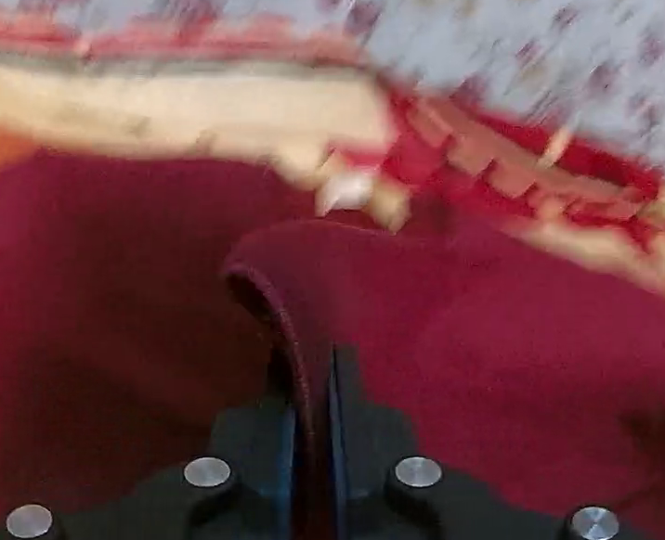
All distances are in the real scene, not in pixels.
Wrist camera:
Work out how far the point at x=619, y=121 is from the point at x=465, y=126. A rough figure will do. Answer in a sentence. The 3D distance between the point at x=619, y=121 and the point at x=465, y=126 comes to 0.15 m.
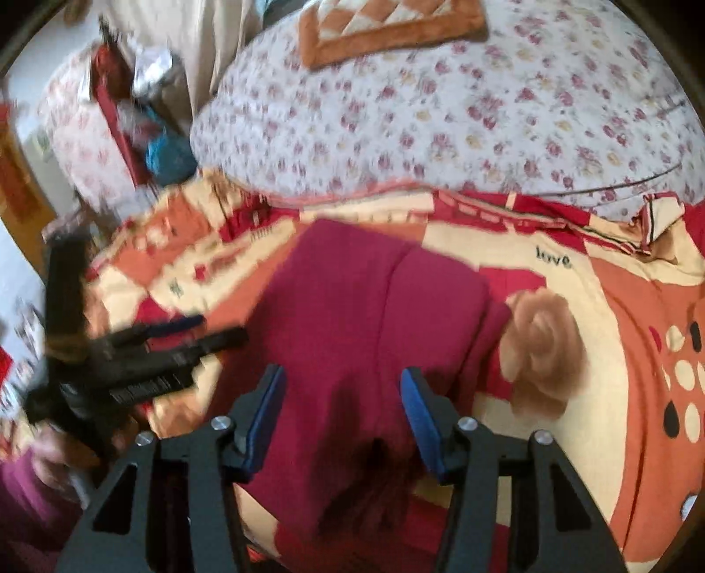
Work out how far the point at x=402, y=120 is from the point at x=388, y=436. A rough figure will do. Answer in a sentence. The 3D distance between the point at x=402, y=120 and the point at x=388, y=436 comes to 0.48 m.
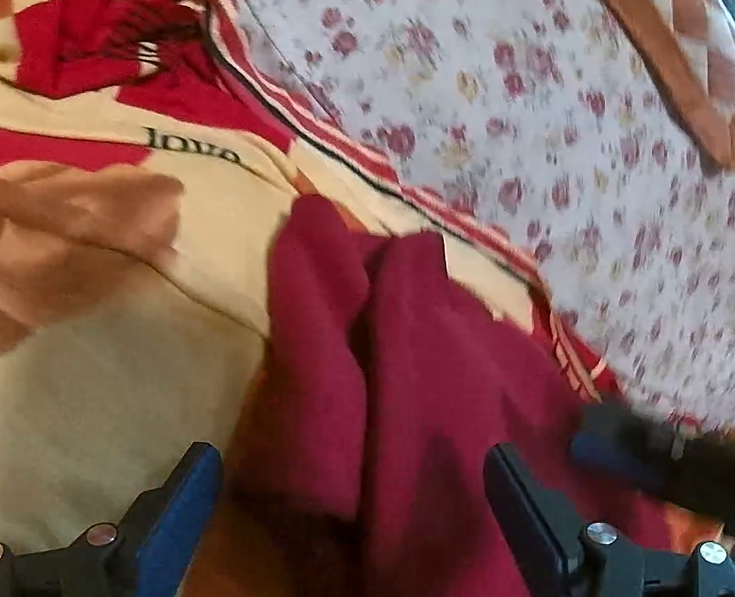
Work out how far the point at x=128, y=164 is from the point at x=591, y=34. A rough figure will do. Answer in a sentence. The 3D distance between the point at x=128, y=164 and the point at x=591, y=34 comes to 0.42 m.
